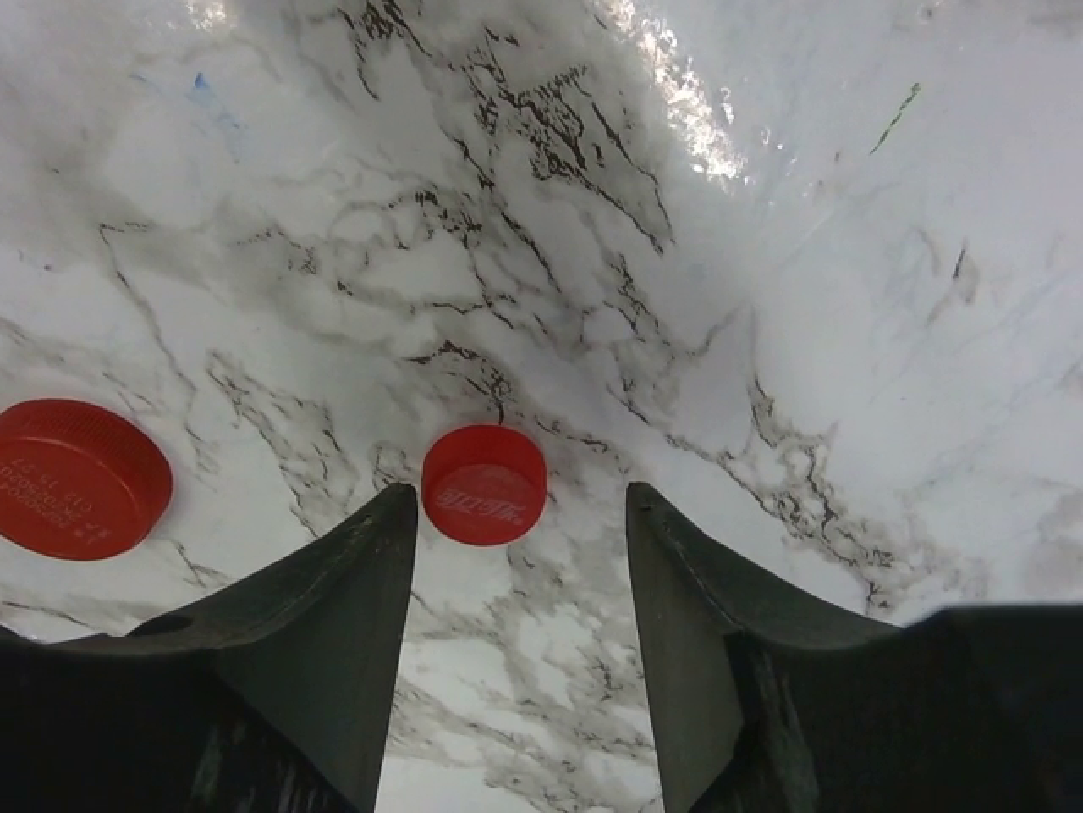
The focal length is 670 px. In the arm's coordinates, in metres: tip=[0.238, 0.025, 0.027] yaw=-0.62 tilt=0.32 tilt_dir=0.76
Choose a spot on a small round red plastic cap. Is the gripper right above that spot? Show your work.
Small round red plastic cap: pixel (85, 481)
Spot straight below the gripper: (518, 481)
Offset right in the image ≈ -0.096 m
Offset up in the image ≈ 0.006 m
Image right, in the arm's axes = (cos(yaw), sin(yaw)) = (cos(-0.62), sin(-0.62)) = (0.814, -0.581)
Image up, in the arm's axes = (-sin(yaw), cos(yaw)) = (0.581, 0.814)
Move = offset right * image right + offset up * image up = -0.096 * (0.814, -0.581) + 0.006 * (0.581, 0.814) = (-0.075, 0.061) m
New position = tip + move = (0.238, 0.025) + (-0.075, 0.061) = (0.163, 0.086) m
Distance to move = sqrt((-0.075)^2 + 0.061^2) = 0.097 m
Lined up (within 0.02 m)? 0.097 >= 0.02, so no
